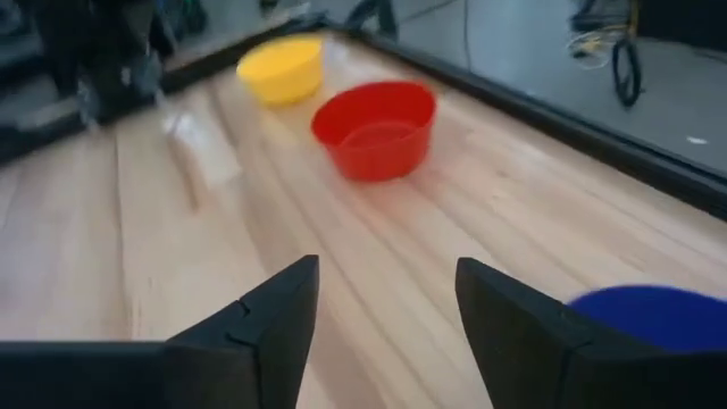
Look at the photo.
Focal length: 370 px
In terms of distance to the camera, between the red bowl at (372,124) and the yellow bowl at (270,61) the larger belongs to the yellow bowl.
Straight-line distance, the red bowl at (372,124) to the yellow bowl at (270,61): 23 centimeters.
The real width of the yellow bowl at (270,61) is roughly 12 centimeters.
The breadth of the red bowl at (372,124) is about 11 centimeters.
